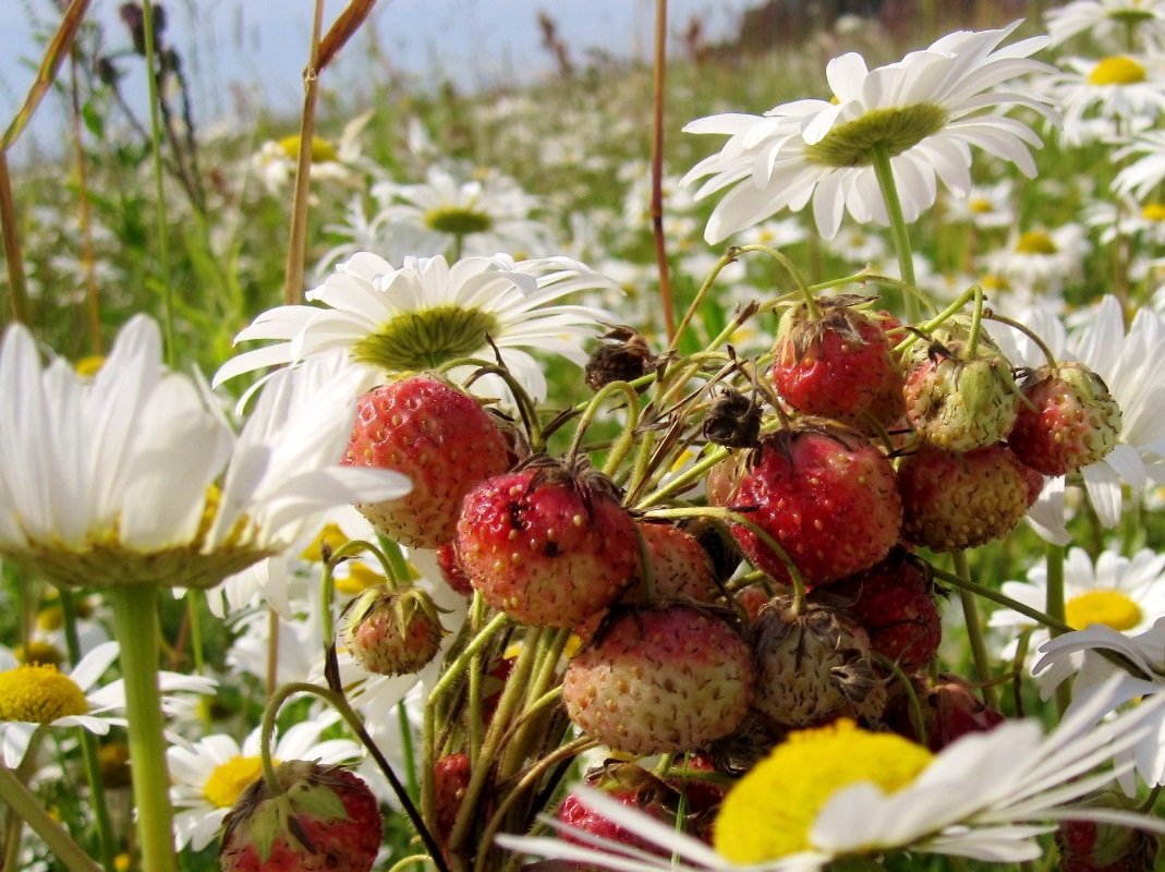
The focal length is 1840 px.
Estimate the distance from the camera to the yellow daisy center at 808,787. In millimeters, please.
129 mm.
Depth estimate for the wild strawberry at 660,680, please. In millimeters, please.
146 mm.
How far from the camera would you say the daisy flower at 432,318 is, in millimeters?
196 mm.
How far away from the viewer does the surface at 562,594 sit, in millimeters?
150 mm.
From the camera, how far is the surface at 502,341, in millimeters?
206 mm.
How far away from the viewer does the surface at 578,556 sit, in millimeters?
148 mm.
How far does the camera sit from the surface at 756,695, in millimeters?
150 mm.
